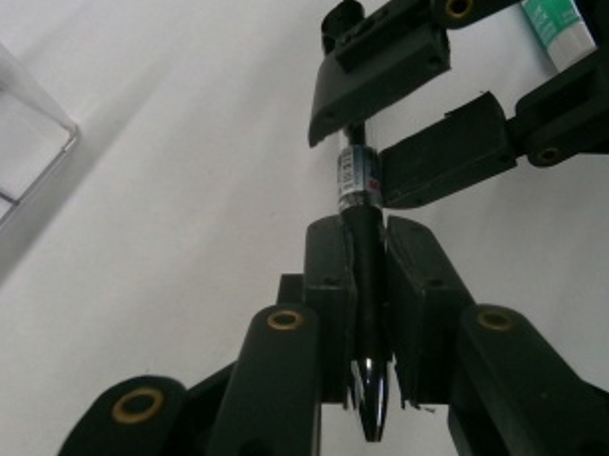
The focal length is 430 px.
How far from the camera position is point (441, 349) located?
0.070 meters

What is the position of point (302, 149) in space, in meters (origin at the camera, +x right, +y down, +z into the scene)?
(-0.001, -0.035, 0.194)

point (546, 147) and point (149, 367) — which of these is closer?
point (546, 147)

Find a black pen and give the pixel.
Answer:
(364,318)

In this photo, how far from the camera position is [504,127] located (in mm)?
114

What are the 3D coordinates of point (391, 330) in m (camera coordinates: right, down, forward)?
(0.017, 0.019, 0.080)

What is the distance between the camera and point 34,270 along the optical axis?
0.178m

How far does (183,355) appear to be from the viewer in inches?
6.55

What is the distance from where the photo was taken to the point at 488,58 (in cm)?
21.1

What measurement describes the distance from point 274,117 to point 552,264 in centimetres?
13.8

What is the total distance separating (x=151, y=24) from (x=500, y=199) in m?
0.189

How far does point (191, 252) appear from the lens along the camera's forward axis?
0.589 ft

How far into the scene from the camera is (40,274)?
0.581 ft

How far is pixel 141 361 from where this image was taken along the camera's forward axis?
0.166m

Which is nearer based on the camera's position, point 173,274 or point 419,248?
point 419,248

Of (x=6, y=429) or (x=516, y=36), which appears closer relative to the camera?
(x=6, y=429)

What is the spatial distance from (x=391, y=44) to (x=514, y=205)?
4.80 inches

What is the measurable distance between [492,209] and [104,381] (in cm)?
17.2
